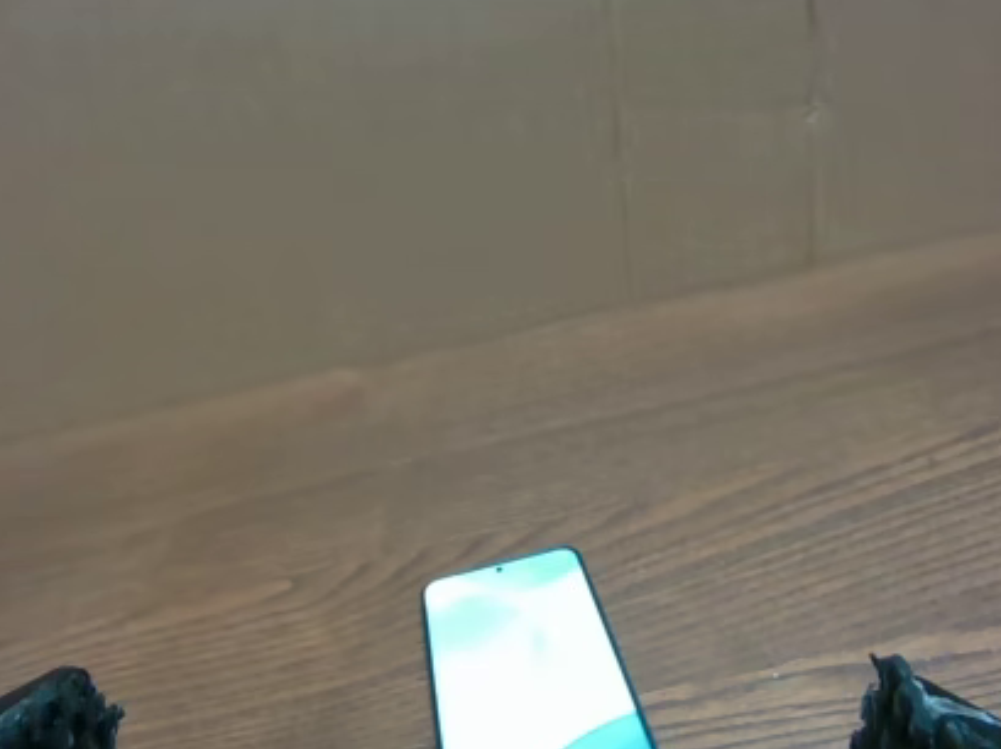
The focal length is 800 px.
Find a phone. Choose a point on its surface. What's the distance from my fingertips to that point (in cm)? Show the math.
Where the fingertips would meet: pixel (483, 708), depth ≈ 9.5 cm
Phone: pixel (539, 715), depth ≈ 29.2 cm
Ahead = object depth - fingertip depth = 29.2 - 9.5 = 19.7 cm
Right of the fingertips ≈ 1.9 cm
Down from the fingertips ≈ 7.2 cm
Total distance = √(ahead² + right² + down²) = √(19.7² + 1.9² + 7.2²) = 21.1 cm
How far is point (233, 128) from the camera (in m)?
0.539
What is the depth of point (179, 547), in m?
0.446
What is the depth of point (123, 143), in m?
0.535
